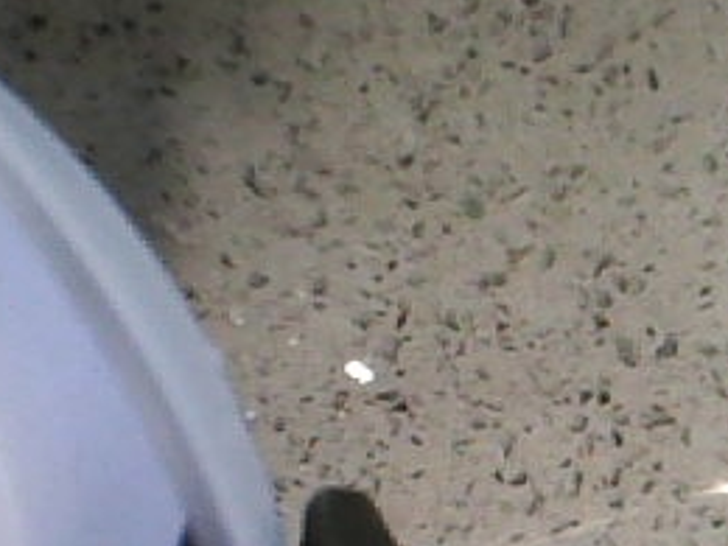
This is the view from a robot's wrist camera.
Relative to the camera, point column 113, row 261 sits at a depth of 11.9 centimeters.
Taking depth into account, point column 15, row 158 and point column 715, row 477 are 11.8 centimeters apart.
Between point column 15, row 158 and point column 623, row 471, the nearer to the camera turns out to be point column 15, row 158.
